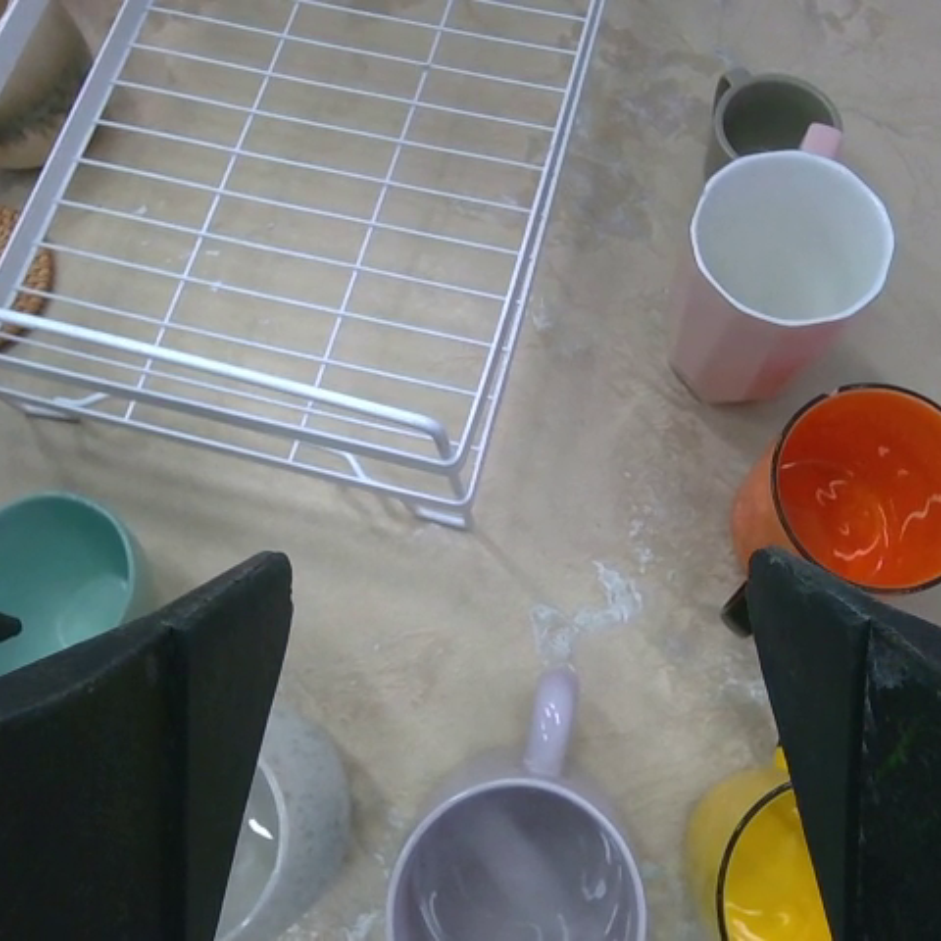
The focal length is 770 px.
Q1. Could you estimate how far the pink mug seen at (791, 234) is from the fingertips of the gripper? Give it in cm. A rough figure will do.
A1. 26 centimetres.

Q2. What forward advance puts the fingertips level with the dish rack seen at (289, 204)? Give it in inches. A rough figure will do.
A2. 13 inches.

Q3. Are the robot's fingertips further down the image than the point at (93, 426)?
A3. Yes.

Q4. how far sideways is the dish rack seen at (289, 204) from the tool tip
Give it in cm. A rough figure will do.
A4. Left 13 centimetres.

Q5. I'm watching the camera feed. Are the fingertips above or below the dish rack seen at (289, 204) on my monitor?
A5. Below.

